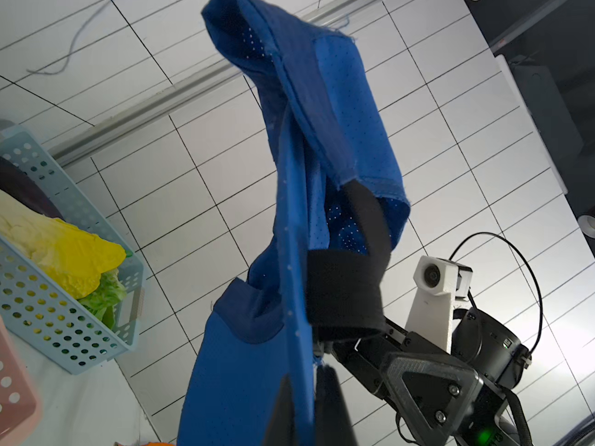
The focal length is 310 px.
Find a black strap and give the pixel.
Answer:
[344,290]

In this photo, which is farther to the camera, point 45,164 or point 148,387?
point 148,387

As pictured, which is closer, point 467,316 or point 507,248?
point 467,316

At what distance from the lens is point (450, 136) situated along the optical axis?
646 millimetres

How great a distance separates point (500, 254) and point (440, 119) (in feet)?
0.961

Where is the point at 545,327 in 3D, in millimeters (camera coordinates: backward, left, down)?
(-669, -525, 206)

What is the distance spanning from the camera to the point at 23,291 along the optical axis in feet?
1.087

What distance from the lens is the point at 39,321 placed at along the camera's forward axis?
355mm

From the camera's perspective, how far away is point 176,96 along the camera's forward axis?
1.874 feet

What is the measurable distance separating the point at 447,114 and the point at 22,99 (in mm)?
728

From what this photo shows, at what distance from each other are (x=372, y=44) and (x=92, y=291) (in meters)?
0.643

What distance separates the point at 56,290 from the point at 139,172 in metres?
0.297

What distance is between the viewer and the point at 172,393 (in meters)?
0.602

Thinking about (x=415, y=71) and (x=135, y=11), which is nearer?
(x=135, y=11)

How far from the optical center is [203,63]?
553 mm

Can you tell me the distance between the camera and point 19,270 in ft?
1.052

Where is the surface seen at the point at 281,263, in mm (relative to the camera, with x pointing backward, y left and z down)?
(-79, 4, 10)

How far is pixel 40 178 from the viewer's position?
45.3 cm
